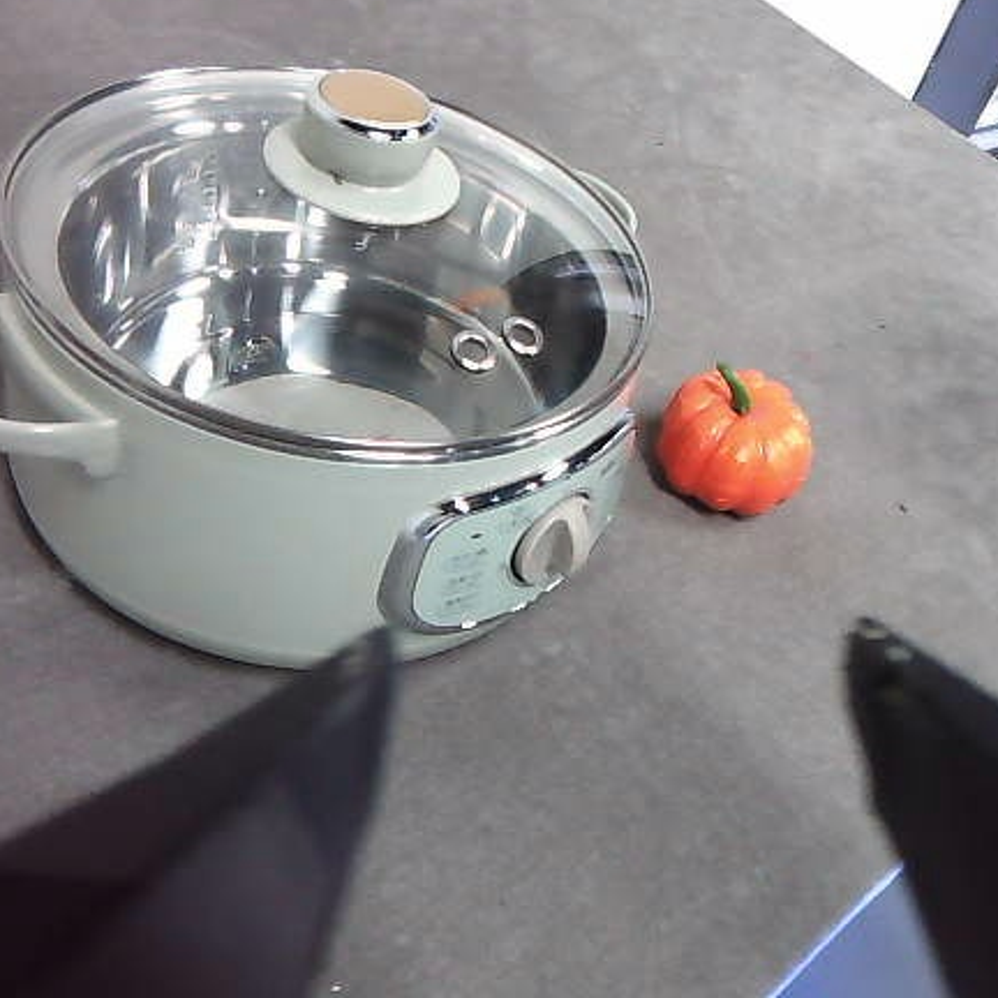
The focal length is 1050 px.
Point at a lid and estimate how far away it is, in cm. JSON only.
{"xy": [313, 259], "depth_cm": 48.4}
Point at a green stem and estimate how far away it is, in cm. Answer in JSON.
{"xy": [738, 386], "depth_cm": 53.7}
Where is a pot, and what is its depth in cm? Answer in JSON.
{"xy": [317, 326], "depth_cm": 51.0}
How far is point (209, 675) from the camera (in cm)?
40.9
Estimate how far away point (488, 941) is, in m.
0.364
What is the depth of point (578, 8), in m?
1.015
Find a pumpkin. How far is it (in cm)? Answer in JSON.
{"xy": [733, 437], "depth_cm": 52.5}
